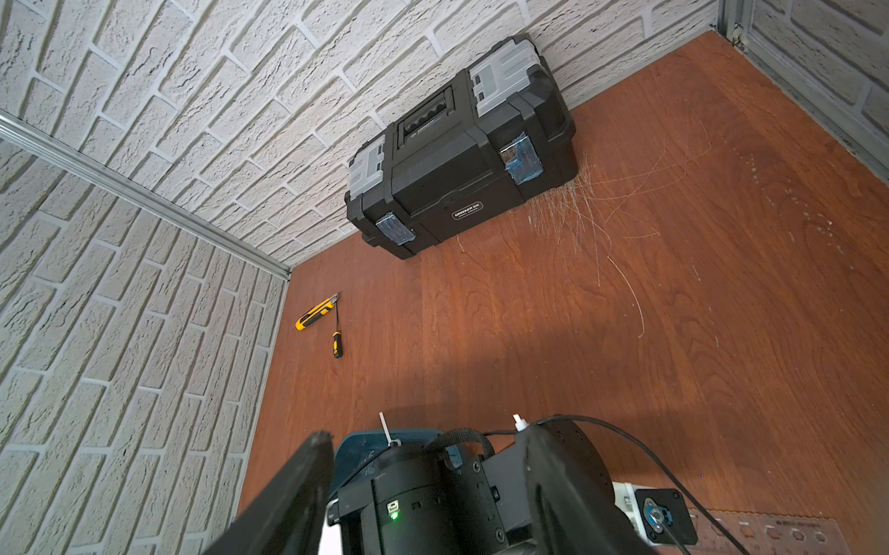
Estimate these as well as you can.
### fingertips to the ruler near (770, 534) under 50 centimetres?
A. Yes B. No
A

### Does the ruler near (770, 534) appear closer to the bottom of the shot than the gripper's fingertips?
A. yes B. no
A

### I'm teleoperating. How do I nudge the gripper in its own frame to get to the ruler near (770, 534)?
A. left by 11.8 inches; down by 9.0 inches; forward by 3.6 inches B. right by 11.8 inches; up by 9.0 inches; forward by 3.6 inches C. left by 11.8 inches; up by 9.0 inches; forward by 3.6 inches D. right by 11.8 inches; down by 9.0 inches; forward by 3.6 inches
D

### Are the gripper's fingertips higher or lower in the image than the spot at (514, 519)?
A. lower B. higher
B

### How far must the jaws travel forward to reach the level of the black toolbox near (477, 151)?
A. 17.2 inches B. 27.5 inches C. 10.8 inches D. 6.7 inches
A

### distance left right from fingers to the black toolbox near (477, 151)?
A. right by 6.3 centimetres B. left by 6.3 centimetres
A

